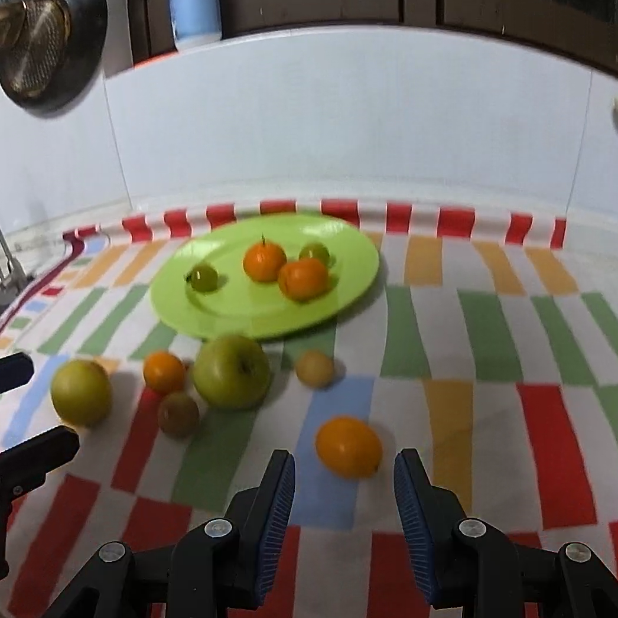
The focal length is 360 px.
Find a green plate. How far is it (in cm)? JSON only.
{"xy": [351, 250], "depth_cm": 34.5}
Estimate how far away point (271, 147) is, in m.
0.362
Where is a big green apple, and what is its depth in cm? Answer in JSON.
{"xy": [231, 370], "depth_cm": 20.5}
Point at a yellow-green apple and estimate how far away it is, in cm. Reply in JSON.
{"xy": [80, 392], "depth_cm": 19.6}
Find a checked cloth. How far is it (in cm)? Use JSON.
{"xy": [487, 428], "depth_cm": 21.5}
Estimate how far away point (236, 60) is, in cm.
28.3
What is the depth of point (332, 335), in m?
0.280
